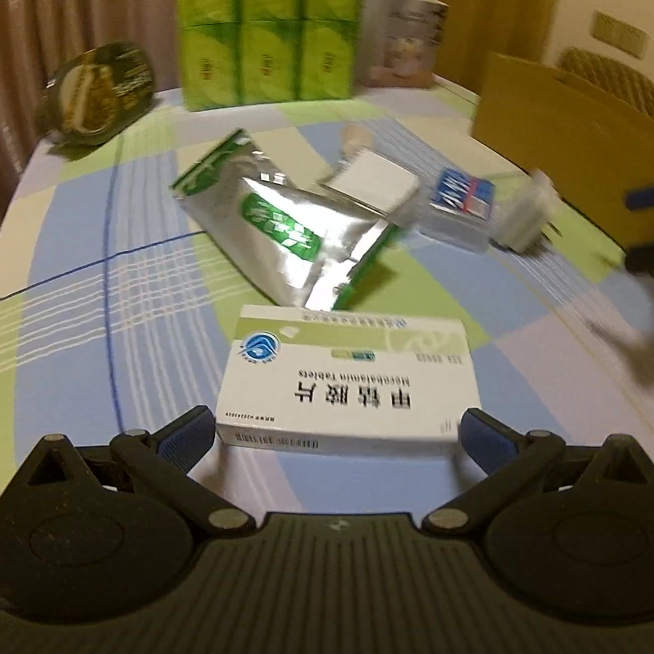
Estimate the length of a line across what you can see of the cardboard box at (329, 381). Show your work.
Real size ≈ 11.6 cm
Edge pixels: (224, 374), (477, 392)
Size in the image = √((477 - 224)² + (392 - 374)²) = 254 px
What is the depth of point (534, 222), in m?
0.26
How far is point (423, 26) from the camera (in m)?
0.49
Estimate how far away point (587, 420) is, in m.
0.19
